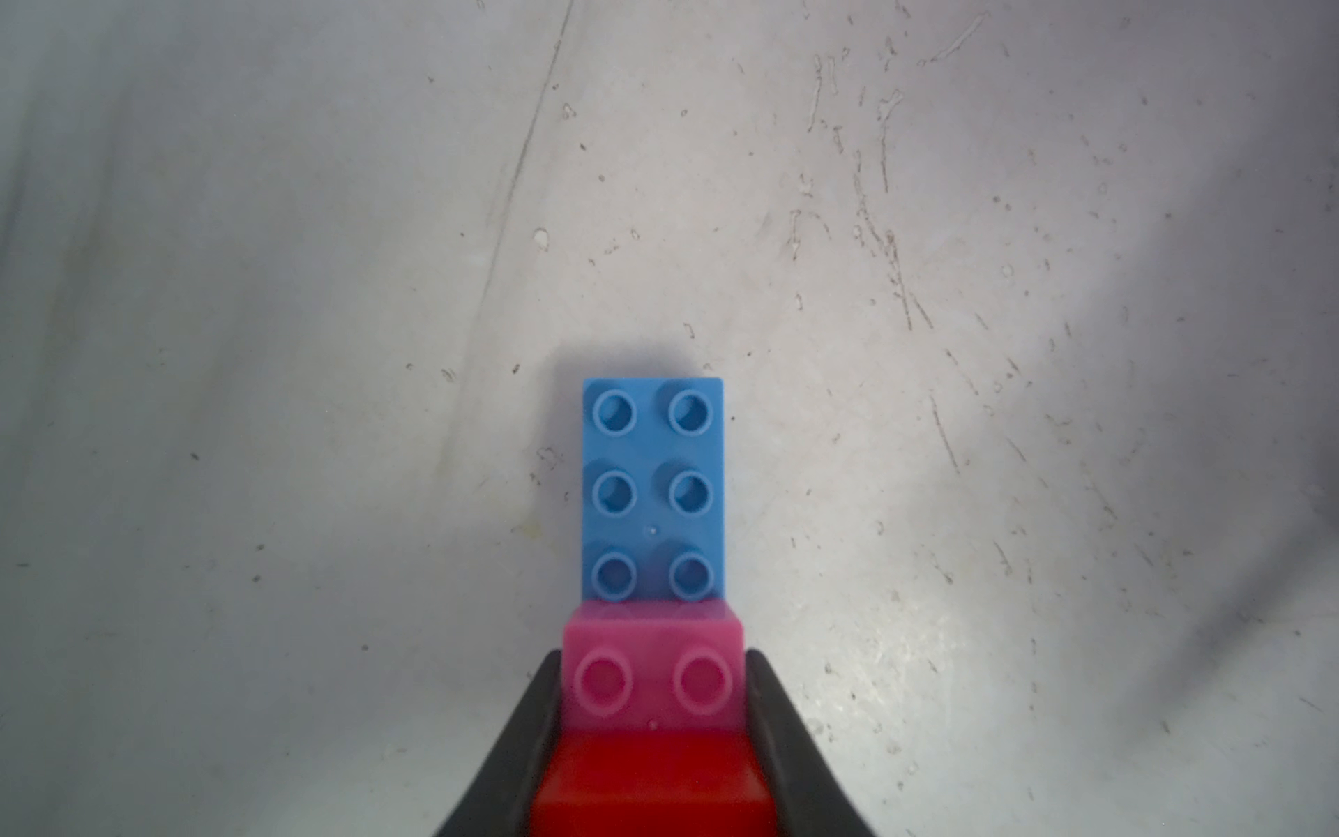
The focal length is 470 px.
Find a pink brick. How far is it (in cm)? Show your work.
Position in the image: (653, 658)
Endpoints: (562, 665), (743, 665)
Size in pixels = 743 - 562 = 181 px
Real size ≈ 3.2 cm
Distance from the camera = focal length × real size / size in pixels = 470 × 3.2 / 181 = 8.3 cm
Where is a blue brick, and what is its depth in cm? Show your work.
Position in the image: (653, 440)
Endpoints: (583, 488), (722, 489)
Size in pixels = √((722 - 583)² + (489 - 488)²) = 139 px
Real size ≈ 3.0 cm
Distance from the camera = focal length × real size / size in pixels = 470 × 3.0 / 139 = 10.1 cm
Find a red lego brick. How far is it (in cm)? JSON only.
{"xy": [625, 782], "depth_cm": 6.7}
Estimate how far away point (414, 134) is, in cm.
12.5
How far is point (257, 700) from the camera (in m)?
0.119
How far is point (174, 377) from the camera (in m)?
0.123
